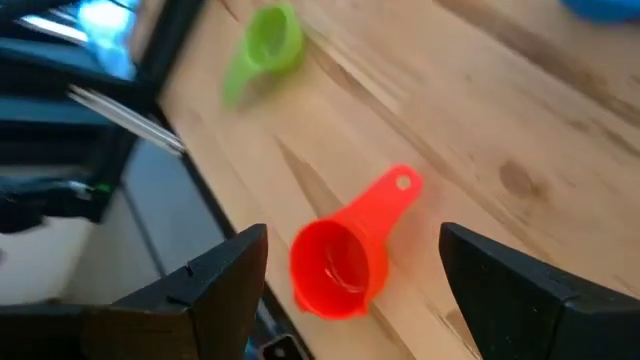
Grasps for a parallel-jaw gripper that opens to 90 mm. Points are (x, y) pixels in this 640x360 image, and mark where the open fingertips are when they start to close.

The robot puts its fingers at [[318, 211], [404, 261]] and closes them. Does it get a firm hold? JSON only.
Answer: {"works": true}

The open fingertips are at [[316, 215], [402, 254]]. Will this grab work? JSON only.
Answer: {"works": true}

